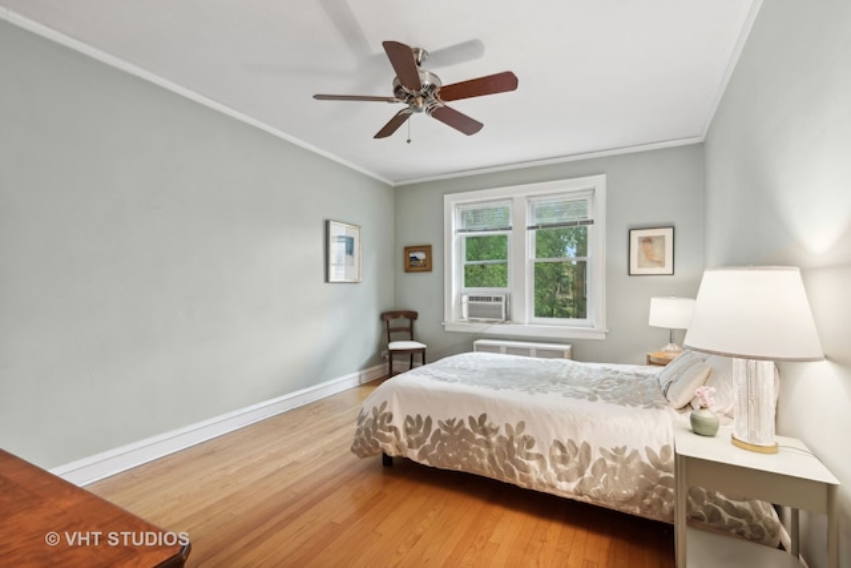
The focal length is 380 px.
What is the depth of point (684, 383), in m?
1.997
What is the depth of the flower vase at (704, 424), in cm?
160.0
